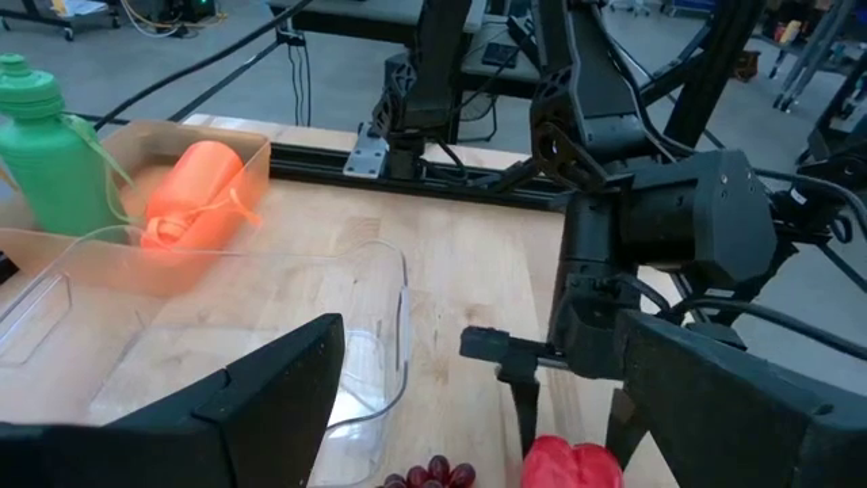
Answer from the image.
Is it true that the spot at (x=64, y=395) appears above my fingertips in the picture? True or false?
False.
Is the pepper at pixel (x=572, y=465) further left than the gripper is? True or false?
false
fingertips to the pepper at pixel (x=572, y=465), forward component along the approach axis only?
Around 0.123 m forward.
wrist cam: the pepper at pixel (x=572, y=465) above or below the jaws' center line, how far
About 0.175 m down.
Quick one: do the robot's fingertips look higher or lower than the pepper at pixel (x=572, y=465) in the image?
In the image, the robot's fingertips appear higher than the pepper at pixel (x=572, y=465).
